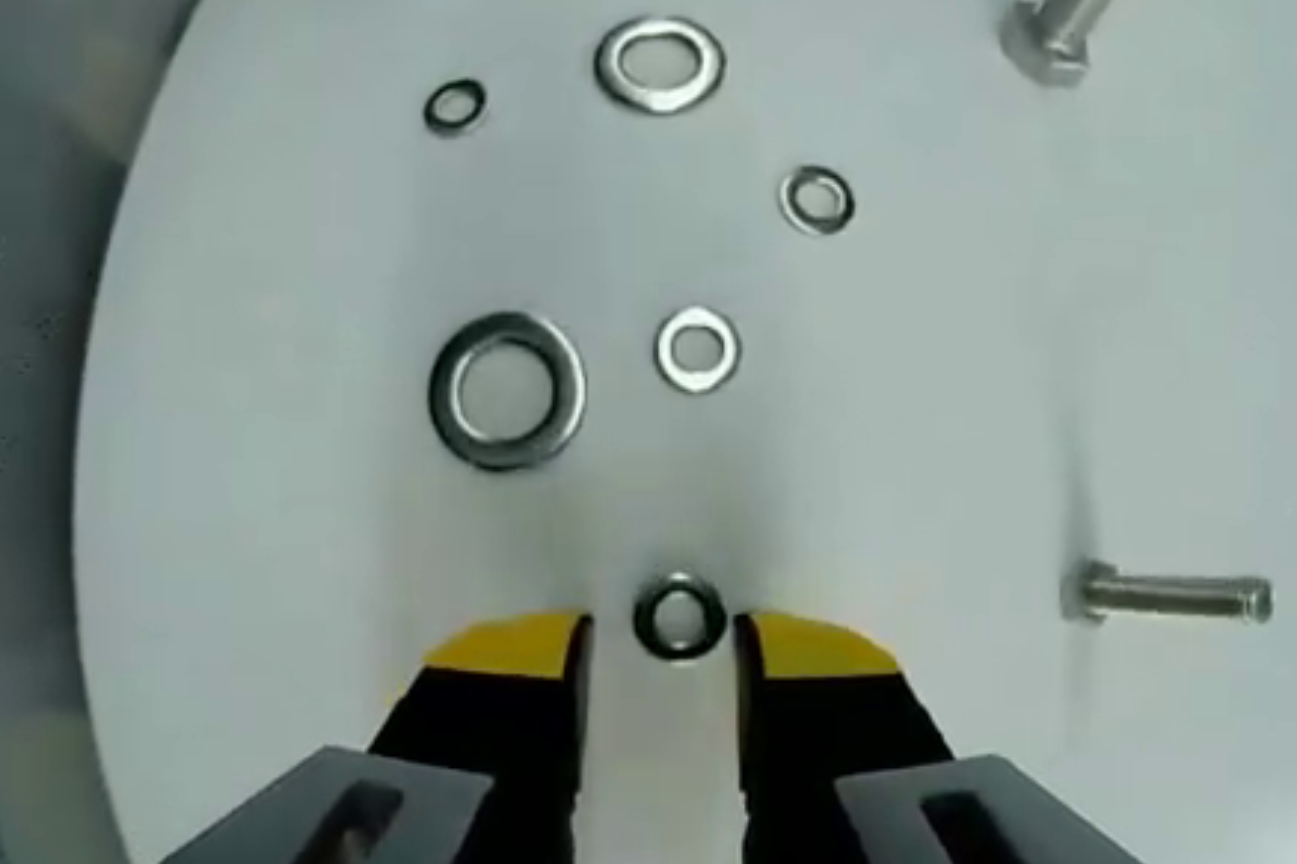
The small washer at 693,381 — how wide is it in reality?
1.7 centimetres
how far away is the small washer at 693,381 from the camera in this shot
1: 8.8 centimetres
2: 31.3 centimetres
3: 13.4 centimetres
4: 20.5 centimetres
3
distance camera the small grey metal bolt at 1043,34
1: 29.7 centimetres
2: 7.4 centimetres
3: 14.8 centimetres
3
